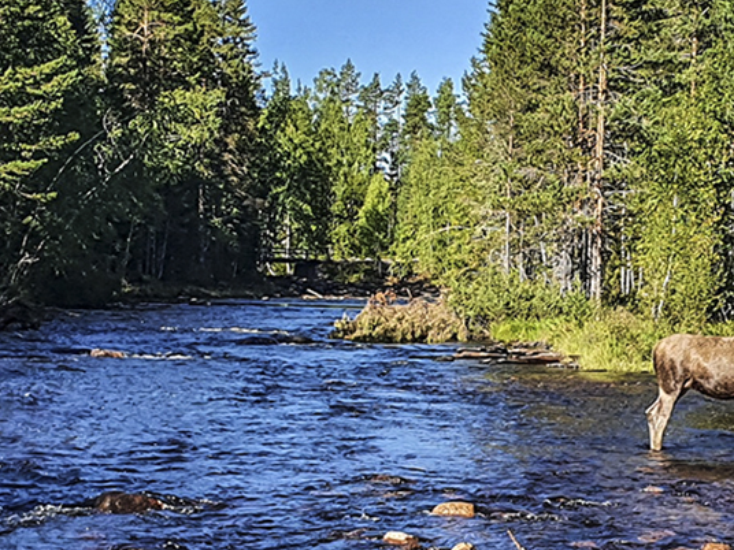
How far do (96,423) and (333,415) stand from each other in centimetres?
452

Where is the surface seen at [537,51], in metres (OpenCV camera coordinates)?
(7.01, -9.22, 48.30)

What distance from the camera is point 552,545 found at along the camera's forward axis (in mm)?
12185

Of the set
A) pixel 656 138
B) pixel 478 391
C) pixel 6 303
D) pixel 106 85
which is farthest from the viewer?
pixel 106 85

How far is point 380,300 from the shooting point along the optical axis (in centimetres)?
4480

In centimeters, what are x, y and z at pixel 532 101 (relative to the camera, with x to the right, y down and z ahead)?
(687, -723, 4906)

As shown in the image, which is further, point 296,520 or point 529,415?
point 529,415

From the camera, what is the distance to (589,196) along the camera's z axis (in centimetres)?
4472

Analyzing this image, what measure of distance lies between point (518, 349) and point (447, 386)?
9.68 meters

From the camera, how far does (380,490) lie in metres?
15.2

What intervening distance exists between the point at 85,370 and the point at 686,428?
15.0m

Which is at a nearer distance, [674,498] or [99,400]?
[674,498]

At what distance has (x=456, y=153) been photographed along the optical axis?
56301mm

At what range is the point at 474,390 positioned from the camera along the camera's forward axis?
88.9ft

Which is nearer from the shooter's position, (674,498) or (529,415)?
(674,498)

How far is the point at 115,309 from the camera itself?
2200 inches

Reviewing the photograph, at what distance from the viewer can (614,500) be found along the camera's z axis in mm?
14523

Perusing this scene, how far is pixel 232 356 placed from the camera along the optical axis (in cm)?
3399

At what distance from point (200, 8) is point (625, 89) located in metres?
39.6

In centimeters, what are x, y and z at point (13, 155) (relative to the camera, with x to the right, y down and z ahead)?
(-1437, -485, 4704)

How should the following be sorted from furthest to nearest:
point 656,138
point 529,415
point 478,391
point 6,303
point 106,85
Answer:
point 106,85
point 6,303
point 656,138
point 478,391
point 529,415

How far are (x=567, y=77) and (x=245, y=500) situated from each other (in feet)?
119

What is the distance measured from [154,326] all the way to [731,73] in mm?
23619
